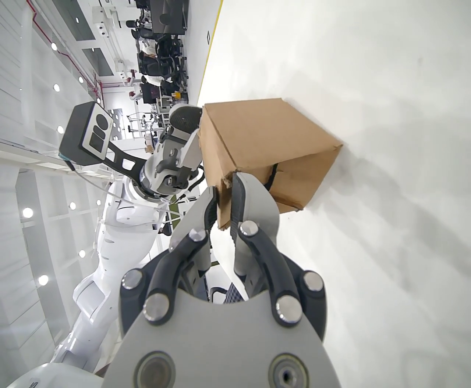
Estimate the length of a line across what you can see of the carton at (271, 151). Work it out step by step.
True size: about 10.6 cm
Edges: (259, 99), (286, 212)
Apparent size = sqrt((286 - 259)^2 + (212 - 99)^2) = 116 px
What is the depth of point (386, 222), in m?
0.099
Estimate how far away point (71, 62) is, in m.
4.469
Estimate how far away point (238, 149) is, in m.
0.119
